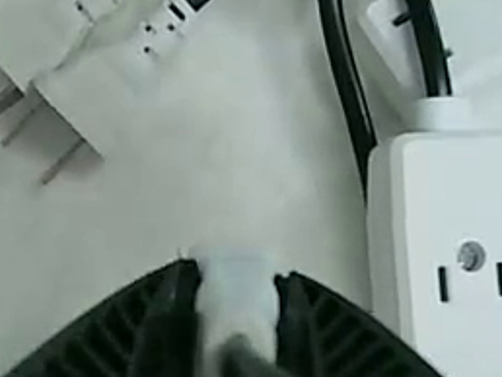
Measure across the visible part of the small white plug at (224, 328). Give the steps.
Physical size ≈ 1.1 cm
Edges: (195, 326), (276, 333)
Size in pixels = √((276 - 195)² + (333 - 326)²) = 81 px
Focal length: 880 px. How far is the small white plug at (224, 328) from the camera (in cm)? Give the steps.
Depth = focal length × physical size / size in pixels = 880 × 1.1 / 81 = 12.0 cm
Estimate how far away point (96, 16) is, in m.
0.216
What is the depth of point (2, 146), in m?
0.218
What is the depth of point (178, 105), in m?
0.216
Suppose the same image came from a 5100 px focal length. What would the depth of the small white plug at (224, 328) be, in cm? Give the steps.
Depth = focal length × physical size / size in pixels = 5100 × 1.1 / 81 = 69.3 cm
